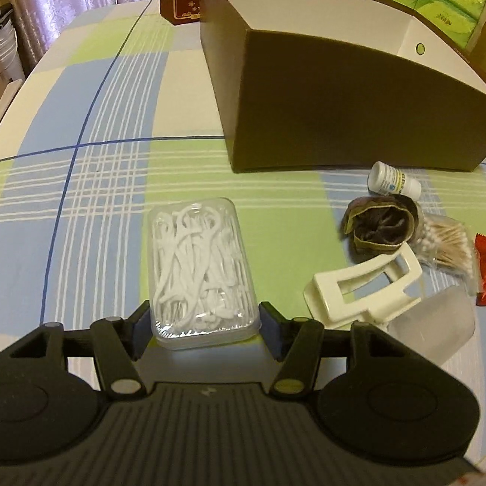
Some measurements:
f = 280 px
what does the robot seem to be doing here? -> picking up or setting down a small clear pack
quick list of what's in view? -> black gripper, clear pack of white picks, brown box, white hair clip, dark scrunchie, small white bottle, bag of cotton swabs, frosted plastic item, plaid tablecloth
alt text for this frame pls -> A black gripper reaches over a clear pack of white floss picks on a plaid tablecloth, with a brown box and small items nearby.
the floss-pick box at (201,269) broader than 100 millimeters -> No
